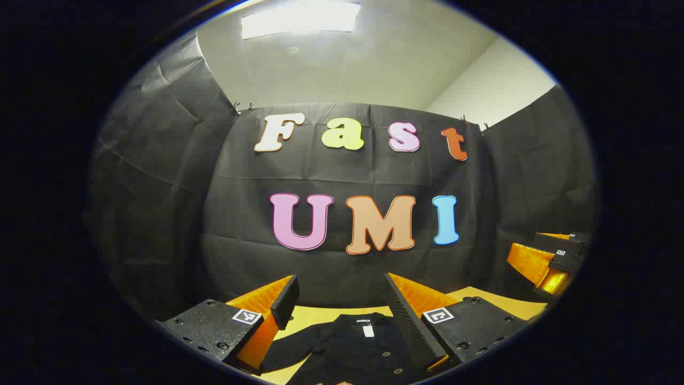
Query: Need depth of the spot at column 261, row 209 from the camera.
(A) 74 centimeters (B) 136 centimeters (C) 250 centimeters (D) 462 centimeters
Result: (A) 74 centimeters
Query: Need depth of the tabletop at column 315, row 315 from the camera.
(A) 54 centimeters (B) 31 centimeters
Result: (A) 54 centimeters
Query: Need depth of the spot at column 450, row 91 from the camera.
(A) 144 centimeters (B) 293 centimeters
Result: (A) 144 centimeters
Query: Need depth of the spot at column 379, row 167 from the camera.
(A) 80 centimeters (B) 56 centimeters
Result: (A) 80 centimeters
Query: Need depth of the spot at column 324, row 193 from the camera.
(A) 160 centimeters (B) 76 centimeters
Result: (B) 76 centimeters
